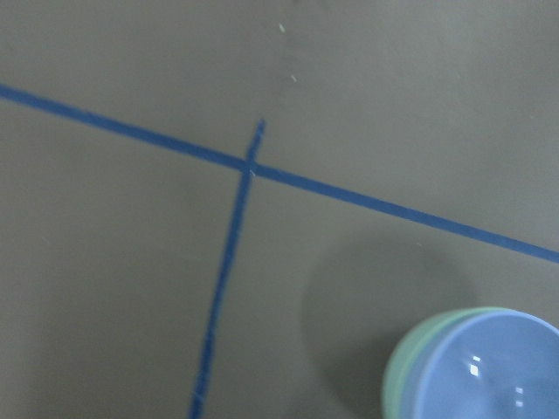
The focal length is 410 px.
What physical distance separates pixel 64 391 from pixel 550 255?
43.2cm

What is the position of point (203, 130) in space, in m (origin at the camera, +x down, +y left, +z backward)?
(-0.067, 0.064, -0.337)

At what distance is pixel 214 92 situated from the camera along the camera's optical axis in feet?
1.115

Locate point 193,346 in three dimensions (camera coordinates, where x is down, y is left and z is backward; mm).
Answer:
(109, 69, -326)

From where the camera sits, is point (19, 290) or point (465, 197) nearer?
point (19, 290)

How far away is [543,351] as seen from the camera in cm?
31.5

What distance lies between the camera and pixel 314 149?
348 mm

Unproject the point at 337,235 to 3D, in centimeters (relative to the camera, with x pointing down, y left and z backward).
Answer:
(2.1, -5.0, -34.7)

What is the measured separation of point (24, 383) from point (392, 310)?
300 mm

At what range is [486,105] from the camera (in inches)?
14.67

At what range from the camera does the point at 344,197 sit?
0.350 metres

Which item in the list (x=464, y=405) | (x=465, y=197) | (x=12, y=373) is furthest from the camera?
(x=465, y=197)

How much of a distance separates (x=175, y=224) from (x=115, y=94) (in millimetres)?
117

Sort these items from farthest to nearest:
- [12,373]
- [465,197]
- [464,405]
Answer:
[465,197] > [464,405] > [12,373]

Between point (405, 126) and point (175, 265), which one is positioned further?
point (405, 126)

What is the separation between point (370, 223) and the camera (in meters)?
0.352

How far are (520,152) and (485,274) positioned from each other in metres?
0.118

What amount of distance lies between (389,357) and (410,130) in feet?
0.652

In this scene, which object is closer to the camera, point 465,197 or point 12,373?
point 12,373

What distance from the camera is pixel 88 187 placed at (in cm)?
32.4

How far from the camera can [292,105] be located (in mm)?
348

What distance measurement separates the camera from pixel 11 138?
31.8 centimetres

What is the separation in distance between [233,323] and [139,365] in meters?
0.080
